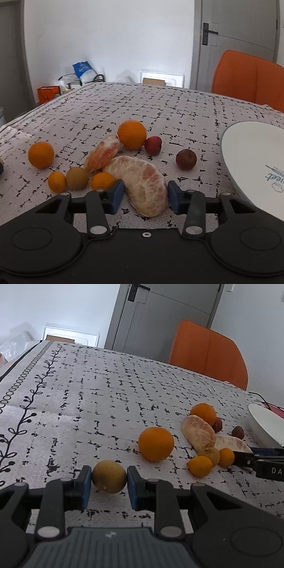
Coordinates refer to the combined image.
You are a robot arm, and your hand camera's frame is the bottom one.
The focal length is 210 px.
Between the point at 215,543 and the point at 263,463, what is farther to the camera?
the point at 263,463

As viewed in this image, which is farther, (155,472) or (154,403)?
(154,403)

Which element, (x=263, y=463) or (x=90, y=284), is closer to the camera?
(x=263, y=463)

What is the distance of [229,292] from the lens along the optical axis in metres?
1.446

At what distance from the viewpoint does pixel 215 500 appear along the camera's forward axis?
0.293 ft

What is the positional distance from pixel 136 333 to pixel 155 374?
4.491 ft

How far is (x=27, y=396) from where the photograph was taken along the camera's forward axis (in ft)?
0.792

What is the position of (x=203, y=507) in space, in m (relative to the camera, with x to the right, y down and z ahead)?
(0.026, 0.033, 0.078)

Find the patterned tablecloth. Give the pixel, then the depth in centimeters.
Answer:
(56,402), 25.2 centimeters

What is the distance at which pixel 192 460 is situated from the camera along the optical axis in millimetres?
230

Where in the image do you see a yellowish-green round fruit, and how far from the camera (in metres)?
(109, 476), 0.140 metres

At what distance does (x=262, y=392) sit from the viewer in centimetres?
117.3

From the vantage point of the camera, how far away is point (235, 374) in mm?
943

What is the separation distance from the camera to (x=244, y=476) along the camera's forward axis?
260 mm

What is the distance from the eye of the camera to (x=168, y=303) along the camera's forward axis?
5.117 ft

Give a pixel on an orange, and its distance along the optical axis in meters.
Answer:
[156, 443], 0.214 meters

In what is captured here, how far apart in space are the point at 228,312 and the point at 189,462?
1.763 meters

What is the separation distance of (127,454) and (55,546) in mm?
173

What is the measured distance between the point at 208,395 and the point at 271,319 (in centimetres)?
111.6

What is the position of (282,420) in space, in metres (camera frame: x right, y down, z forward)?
(0.363, -0.012, 0.447)
